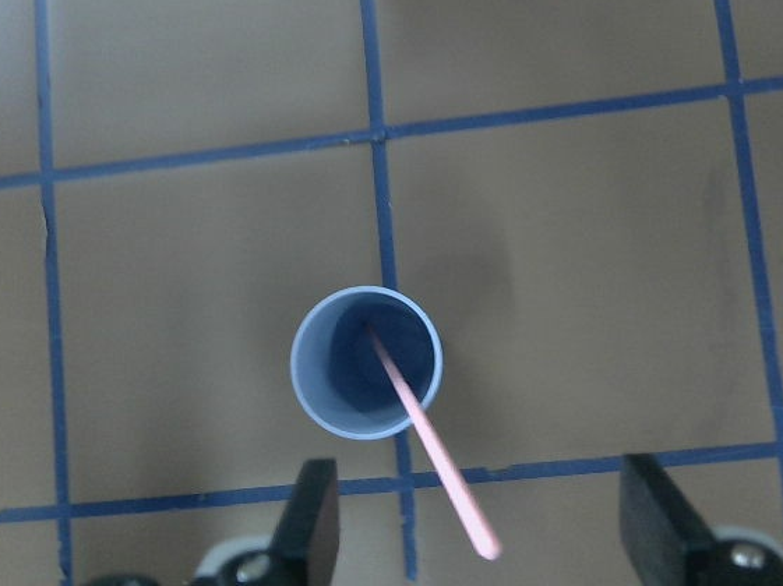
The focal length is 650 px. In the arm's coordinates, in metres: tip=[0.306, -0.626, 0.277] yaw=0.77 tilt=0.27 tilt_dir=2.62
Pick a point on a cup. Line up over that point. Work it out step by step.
Cup: at (344, 387)
Spot straight below the gripper: (480, 397)
Error right in the picture ≈ -0.084 m
Error up in the picture ≈ 0.010 m
Picture right, in the arm's axes = (cos(yaw), sin(yaw)) = (cos(0.77), sin(0.77)) = (0.718, 0.696)
Picture up, in the arm's axes = (-sin(yaw), cos(yaw)) = (-0.696, 0.718)
Move = error right × picture right + error up × picture up = -0.084 × (0.718, 0.696) + 0.010 × (-0.696, 0.718) = (-0.067, -0.051) m
Target = tip + move = (0.306, -0.626) + (-0.067, -0.051) = (0.239, -0.677) m
Distance to move = √((-0.067)² + (-0.051)²) = 0.084 m
Lined up before the move (within 0.02 m)? 0.084 ≥ 0.02, so no
